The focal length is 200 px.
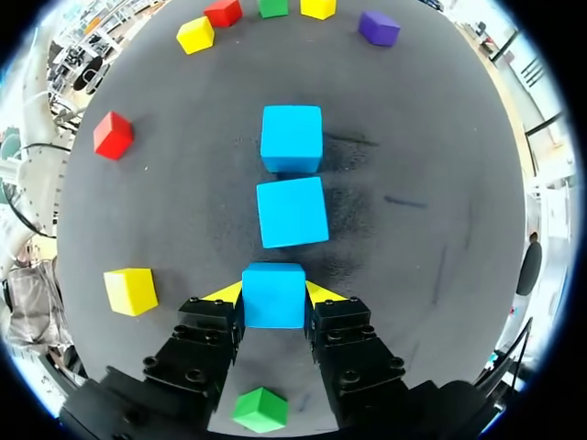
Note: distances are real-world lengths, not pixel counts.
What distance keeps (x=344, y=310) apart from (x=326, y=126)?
0.110 metres

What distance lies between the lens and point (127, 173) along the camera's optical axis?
0.129 meters

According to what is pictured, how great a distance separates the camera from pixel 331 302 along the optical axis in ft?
0.236

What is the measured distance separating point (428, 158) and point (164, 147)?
0.204 metres

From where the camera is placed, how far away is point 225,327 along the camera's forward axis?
61 mm

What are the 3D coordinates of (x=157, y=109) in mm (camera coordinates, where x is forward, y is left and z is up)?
(132, 114, 96)

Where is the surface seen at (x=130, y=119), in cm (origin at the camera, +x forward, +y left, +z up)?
(13.6, 15.4, 9.6)

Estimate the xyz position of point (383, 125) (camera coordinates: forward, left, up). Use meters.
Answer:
(0.115, -0.073, 0.064)

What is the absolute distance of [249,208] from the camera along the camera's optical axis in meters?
0.118

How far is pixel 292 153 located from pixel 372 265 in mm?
82

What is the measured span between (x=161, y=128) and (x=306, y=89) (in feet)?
0.398

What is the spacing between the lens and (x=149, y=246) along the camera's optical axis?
0.400 feet

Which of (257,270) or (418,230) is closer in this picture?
(257,270)

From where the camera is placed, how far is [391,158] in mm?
113

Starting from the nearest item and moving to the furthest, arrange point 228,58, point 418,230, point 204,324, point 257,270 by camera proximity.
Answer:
point 204,324
point 257,270
point 418,230
point 228,58

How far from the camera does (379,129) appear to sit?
0.377 ft

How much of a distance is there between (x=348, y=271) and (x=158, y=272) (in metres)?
0.134

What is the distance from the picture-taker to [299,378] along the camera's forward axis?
10.5 cm

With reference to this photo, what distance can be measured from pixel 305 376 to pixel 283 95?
0.681 ft

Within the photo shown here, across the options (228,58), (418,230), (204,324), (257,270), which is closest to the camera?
(204,324)

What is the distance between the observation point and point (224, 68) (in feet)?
0.426

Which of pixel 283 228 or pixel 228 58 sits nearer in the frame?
pixel 283 228

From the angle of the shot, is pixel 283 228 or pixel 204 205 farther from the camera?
pixel 204 205
